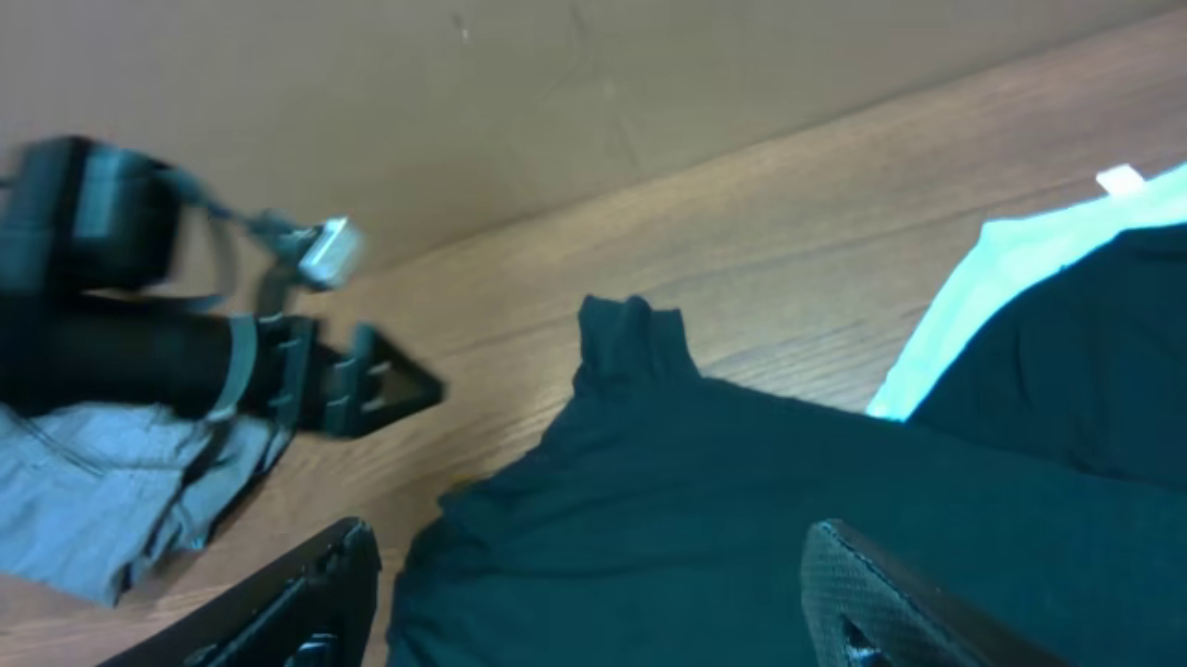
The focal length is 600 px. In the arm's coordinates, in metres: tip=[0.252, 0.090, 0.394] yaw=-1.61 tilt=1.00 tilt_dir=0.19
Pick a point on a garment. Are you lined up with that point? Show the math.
Garment: at (612, 556)
Spot straight below the gripper: (773, 653)
Gap right in the image: about -0.120 m
Gap up in the image: about 0.072 m
Image right, in the arm's axes = (cos(yaw), sin(yaw)) = (cos(-1.61), sin(-1.61)) = (-0.039, -0.999)
Image up, in the arm's axes = (-sin(yaw), cos(yaw)) = (0.999, -0.039)
Move = gap right * image right + gap up * image up = -0.120 * (-0.039, -0.999) + 0.072 * (0.999, -0.039) = (0.077, 0.117) m
New position = tip + move = (0.252, 0.090) + (0.077, 0.117) = (0.329, 0.207) m
Distance to move = sqrt(0.077^2 + 0.117^2) = 0.140 m
Lined up (within 0.02 m)? 0.140 >= 0.02, so no
